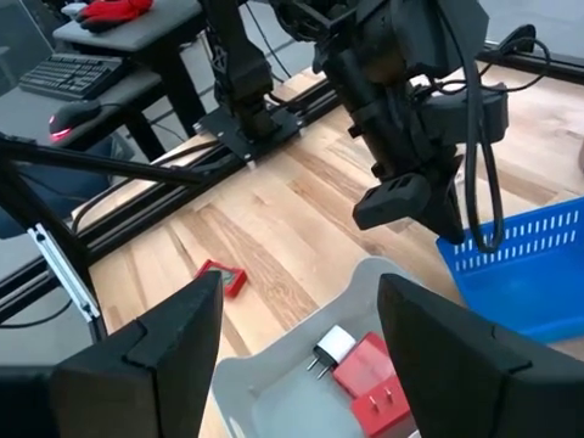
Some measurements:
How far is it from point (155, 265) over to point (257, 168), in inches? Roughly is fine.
9 in.

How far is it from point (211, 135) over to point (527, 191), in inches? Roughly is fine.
21 in.

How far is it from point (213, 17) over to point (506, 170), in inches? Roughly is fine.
17 in.

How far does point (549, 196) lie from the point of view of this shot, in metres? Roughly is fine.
0.47 m.

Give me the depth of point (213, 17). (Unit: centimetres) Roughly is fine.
51 cm.

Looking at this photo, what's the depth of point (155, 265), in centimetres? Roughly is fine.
56 cm.

